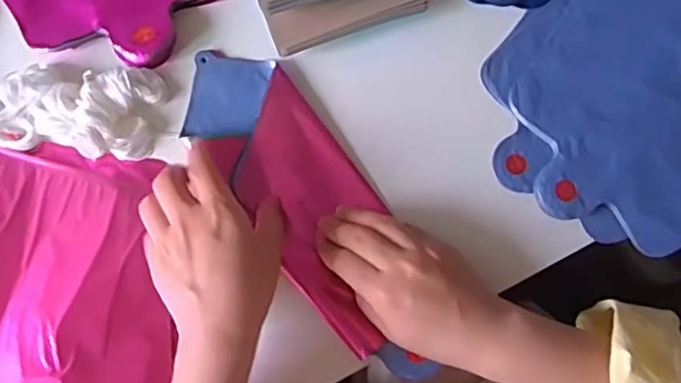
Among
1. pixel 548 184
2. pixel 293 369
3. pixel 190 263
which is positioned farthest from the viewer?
pixel 293 369

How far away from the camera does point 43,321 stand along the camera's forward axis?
0.404 meters

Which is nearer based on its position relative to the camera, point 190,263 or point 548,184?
point 190,263

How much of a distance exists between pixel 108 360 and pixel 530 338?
10.96 inches

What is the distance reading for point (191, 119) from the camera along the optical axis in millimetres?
446

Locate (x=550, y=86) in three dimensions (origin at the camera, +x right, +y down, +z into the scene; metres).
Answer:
(0.155, -0.077, 0.450)

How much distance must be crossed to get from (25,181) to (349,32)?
0.258 metres

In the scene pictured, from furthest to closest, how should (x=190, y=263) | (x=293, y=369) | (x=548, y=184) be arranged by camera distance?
(x=293, y=369) → (x=548, y=184) → (x=190, y=263)

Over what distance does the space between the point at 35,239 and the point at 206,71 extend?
0.170m

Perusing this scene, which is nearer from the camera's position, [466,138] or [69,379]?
[69,379]

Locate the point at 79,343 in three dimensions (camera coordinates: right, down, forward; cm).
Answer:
(-17.6, 10.3, 40.2)

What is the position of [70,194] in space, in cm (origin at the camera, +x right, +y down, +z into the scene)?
(-19.2, 0.2, 42.9)

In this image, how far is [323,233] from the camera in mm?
423

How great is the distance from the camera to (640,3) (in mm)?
470

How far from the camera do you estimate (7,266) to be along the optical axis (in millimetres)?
416

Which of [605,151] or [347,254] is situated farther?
[605,151]

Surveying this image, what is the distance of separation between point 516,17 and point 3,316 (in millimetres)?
429

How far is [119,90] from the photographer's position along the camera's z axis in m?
0.435

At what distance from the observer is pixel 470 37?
1.522 ft

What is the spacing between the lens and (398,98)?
1.490ft

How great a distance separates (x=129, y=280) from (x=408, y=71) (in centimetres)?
25.1

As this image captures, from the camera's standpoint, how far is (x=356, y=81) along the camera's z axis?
0.455m

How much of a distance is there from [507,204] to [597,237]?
0.234 ft
